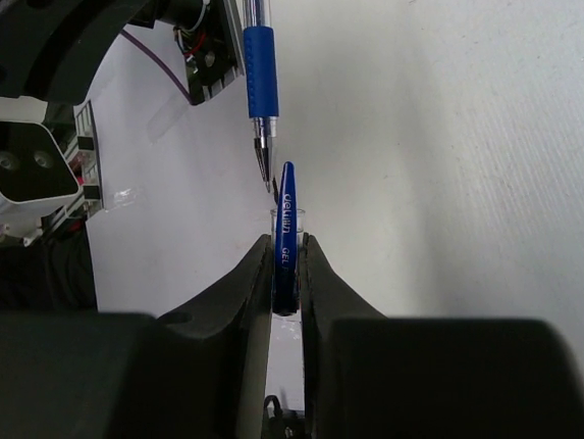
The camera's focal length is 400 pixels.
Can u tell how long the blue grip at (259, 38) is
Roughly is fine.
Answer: about 3 cm
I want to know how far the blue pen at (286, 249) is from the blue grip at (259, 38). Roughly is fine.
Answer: about 7 cm
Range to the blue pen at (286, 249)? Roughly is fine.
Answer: about 12 cm
